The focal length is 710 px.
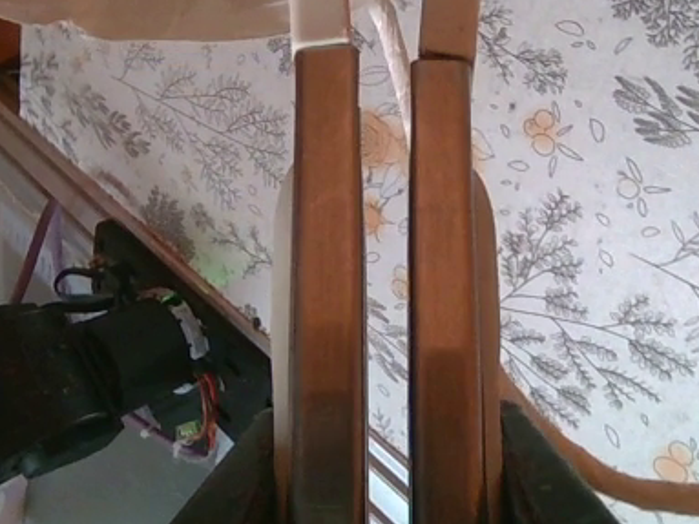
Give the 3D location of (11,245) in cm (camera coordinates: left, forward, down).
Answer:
(30.1, 64.3, -1.5)

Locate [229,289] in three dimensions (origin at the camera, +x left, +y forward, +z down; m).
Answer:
(0.074, 0.445, 0.016)

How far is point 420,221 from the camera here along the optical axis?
78 millimetres

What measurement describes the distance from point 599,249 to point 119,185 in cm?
34.6

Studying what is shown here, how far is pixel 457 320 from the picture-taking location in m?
0.07

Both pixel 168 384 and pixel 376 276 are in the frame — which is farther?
pixel 168 384

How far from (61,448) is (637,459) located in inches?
10.88

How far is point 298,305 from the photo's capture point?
0.08 meters

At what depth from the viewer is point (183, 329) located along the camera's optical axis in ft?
1.47

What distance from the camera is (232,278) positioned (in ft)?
1.44

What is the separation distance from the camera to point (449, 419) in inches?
2.89

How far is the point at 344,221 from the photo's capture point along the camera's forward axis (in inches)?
3.08

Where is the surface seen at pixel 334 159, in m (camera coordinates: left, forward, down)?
(0.002, 0.079, -0.012)

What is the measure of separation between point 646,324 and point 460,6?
0.708ft

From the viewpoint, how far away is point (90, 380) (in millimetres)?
391

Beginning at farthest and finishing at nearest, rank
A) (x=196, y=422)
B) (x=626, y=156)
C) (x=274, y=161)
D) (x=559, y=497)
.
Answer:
(x=196, y=422)
(x=274, y=161)
(x=626, y=156)
(x=559, y=497)

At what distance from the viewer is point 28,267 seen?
58.8cm

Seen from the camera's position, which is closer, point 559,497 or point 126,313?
point 559,497

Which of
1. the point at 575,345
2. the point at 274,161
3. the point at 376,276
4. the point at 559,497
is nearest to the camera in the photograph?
the point at 559,497

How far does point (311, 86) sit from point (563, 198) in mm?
212

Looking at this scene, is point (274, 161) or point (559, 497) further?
point (274, 161)

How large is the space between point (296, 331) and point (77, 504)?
725 millimetres
